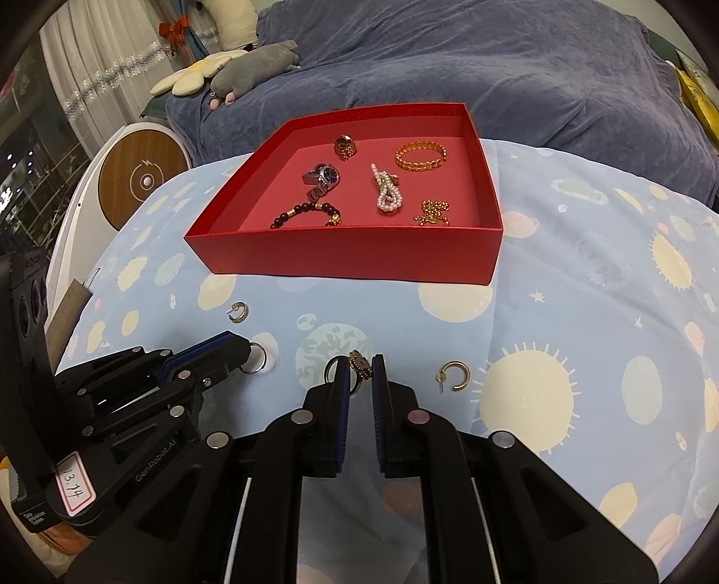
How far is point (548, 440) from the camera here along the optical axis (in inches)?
4.28

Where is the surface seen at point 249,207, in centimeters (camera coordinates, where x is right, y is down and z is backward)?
(-12.2, -9.3, -28.1)

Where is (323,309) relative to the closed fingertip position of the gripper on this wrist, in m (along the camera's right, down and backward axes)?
(-0.026, -0.024, -0.061)

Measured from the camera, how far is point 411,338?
16.5 centimetres

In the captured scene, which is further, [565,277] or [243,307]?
[243,307]

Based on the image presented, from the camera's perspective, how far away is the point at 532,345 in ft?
0.47

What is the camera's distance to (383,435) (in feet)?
0.24

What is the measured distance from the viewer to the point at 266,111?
77.1cm

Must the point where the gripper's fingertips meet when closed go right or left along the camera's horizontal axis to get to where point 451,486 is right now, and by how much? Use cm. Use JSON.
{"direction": "right", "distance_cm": 2.1}

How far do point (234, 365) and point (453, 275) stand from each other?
147mm

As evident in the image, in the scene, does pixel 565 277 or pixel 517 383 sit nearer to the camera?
pixel 517 383

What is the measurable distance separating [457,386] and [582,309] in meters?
0.11

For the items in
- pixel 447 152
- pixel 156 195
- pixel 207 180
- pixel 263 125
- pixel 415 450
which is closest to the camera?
pixel 415 450

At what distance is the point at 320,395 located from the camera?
0.303ft

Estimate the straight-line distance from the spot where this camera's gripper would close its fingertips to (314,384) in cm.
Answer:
4.6

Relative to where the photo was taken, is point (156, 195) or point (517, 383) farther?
point (156, 195)

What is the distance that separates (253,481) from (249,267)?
0.618ft

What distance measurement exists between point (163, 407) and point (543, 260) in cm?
24.7

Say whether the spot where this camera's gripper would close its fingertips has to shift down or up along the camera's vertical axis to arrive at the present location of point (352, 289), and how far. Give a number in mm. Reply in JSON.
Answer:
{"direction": "up", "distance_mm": 39}

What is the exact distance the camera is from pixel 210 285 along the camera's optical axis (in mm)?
232

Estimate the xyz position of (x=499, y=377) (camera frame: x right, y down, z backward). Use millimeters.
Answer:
(79, 48, -138)

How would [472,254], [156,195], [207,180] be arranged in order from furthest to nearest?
[156,195] → [207,180] → [472,254]

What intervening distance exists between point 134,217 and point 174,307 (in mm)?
396

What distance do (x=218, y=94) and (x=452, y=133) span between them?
1.10 m

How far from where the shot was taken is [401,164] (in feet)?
0.89

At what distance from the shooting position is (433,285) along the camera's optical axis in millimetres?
183

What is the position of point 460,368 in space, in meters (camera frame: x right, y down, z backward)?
(0.058, 0.044, -0.147)
